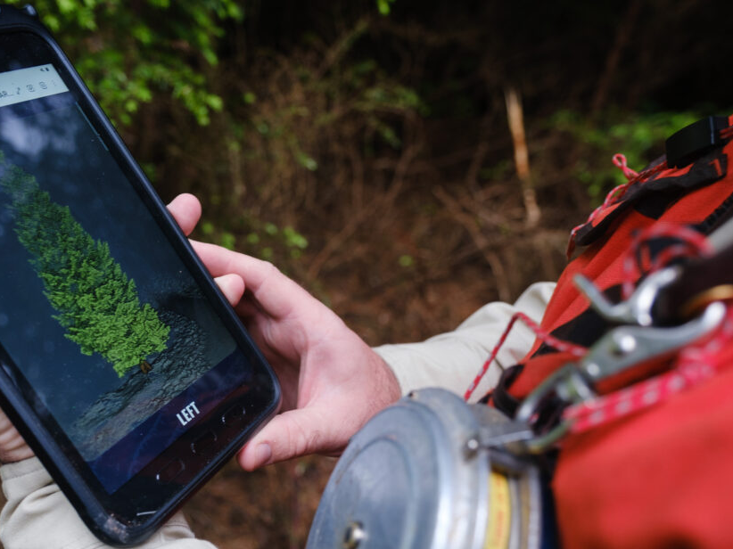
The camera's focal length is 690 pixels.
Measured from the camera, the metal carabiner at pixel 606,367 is 24.2 cm away.
